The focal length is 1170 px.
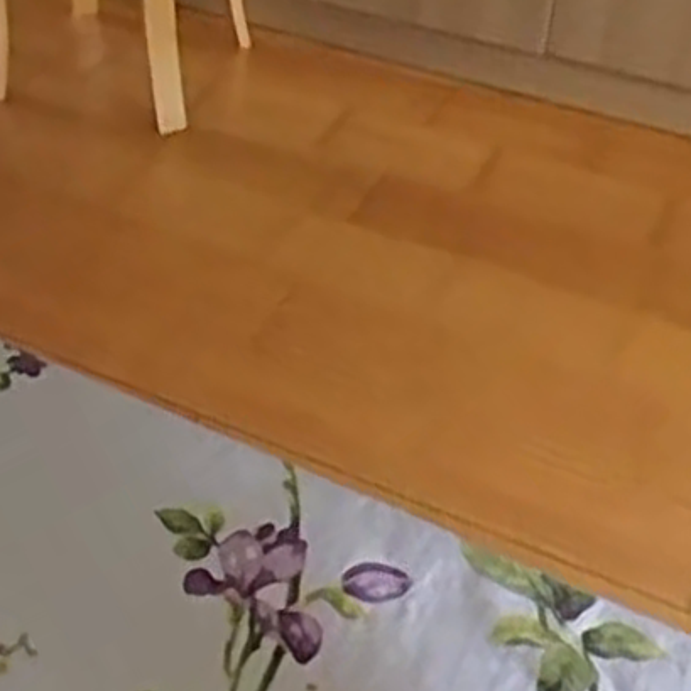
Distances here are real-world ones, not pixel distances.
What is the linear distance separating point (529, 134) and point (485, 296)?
0.340 meters

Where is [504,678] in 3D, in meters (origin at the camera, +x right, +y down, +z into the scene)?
(0.056, 0.119, 0.431)

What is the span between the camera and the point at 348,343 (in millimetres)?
1334

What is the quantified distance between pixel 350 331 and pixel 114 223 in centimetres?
35.5

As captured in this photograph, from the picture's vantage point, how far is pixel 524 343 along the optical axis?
4.343 feet

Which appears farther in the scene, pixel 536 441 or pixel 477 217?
pixel 477 217

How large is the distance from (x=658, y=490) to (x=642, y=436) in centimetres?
7.0

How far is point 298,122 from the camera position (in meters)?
1.677

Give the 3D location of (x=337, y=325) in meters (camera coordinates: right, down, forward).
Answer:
(-0.010, -0.024, 1.361)

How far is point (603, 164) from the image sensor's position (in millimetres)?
1572

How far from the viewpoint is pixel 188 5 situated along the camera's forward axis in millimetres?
1624

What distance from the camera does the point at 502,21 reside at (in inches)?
61.71

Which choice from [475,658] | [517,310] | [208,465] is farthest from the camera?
[517,310]

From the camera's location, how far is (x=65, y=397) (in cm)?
52.7

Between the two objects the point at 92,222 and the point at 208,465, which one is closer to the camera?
the point at 208,465

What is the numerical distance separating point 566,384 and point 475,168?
393 millimetres

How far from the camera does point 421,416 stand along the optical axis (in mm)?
1249

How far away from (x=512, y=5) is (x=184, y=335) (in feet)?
2.108

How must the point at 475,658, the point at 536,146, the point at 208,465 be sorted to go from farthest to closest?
1. the point at 536,146
2. the point at 208,465
3. the point at 475,658

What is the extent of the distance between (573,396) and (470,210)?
331 mm

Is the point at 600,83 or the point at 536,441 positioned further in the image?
the point at 600,83

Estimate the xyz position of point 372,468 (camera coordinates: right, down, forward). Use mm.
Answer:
(27, 123, 1190)

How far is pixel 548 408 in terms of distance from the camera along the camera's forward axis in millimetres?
1264
